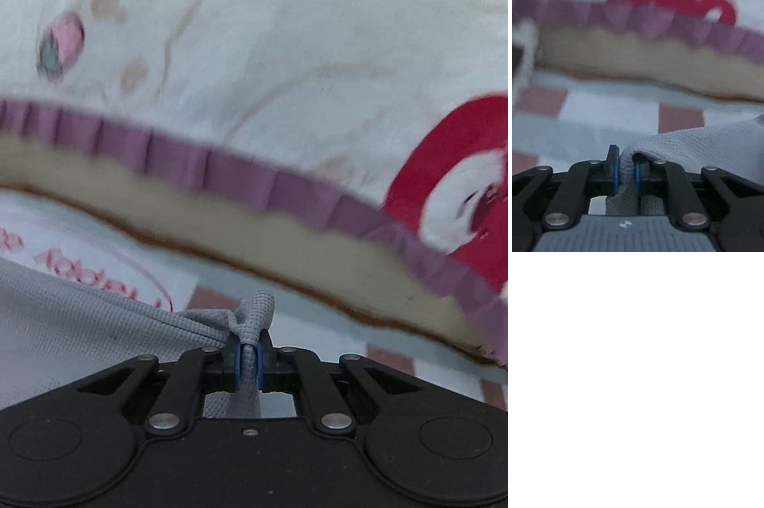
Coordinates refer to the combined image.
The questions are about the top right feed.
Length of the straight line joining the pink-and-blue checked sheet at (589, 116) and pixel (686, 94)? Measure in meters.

about 0.161 meters

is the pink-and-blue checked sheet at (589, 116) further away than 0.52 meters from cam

no

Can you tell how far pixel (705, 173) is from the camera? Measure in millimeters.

about 94 millimeters

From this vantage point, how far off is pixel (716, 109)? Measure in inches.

about 14.2 inches

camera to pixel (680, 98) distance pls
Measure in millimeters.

about 367 millimeters

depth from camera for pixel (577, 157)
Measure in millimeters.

about 269 millimeters

